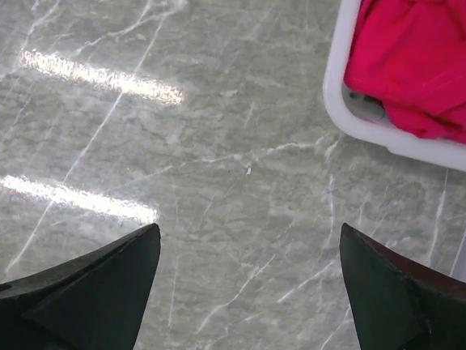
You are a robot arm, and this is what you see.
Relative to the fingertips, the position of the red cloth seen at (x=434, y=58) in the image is higher.
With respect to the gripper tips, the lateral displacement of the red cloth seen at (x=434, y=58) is 13.2cm right.
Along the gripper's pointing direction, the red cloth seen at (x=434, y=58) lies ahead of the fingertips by 14.3cm.
